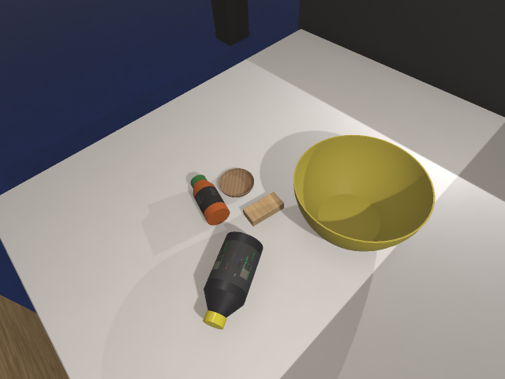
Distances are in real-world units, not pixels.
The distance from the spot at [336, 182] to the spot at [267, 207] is 135 mm.
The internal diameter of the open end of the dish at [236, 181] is 65 mm.
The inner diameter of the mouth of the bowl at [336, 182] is 196 mm.
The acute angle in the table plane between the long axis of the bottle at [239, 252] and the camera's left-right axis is 72 deg.
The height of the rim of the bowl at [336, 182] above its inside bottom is 101 mm.
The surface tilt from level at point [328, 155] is 71 deg.
